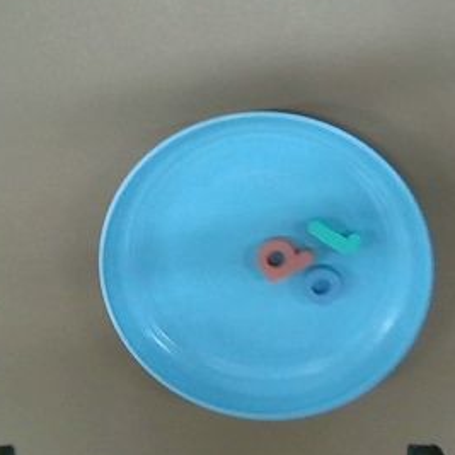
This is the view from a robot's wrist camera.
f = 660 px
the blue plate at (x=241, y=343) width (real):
19.6 centimeters
